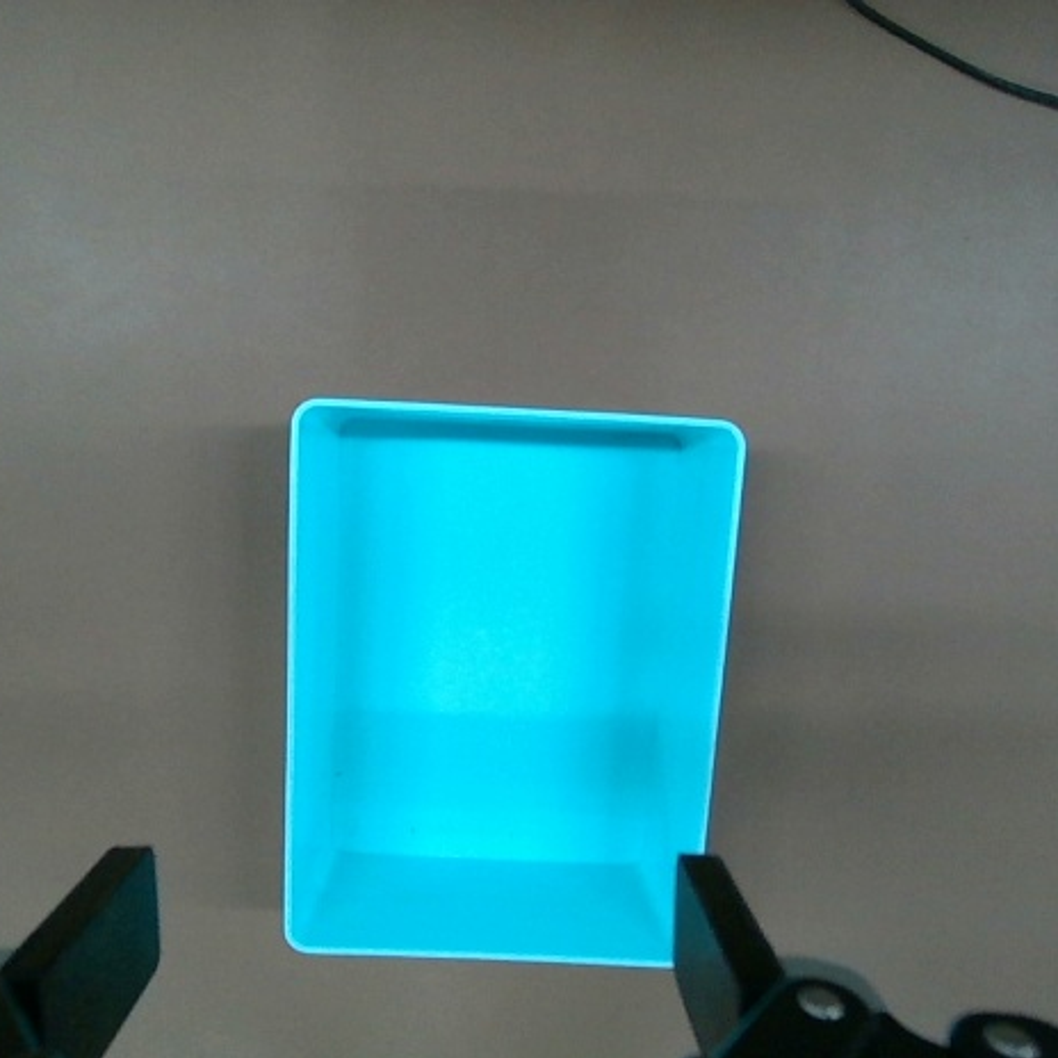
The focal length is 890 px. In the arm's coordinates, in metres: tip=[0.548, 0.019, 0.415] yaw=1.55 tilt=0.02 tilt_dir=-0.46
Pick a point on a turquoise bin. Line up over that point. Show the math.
Turquoise bin: at (509, 575)
Going straight down, the gripper lands at: (464, 565)
Gap right in the picture ≈ 0.028 m
Gap up in the picture ≈ -0.006 m
Picture right, in the arm's axes = (cos(yaw), sin(yaw)) = (cos(1.55), sin(1.55)) = (0.021, 1.000)
Picture up, in the arm's axes = (-sin(yaw), cos(yaw)) = (-1.000, 0.021)
Move = gap right × picture right + gap up × picture up = 0.028 × (0.021, 1.000) + (-0.006) × (-1.000, 0.021) = (0.007, 0.028) m
Goal = tip + move = (0.548, 0.019) + (0.007, 0.028) = (0.555, 0.047) m
Distance to move = √(0.007² + 0.028²) = 0.029 m
Lined up already (within 0.02 m)? 0.029 ≥ 0.02, so no
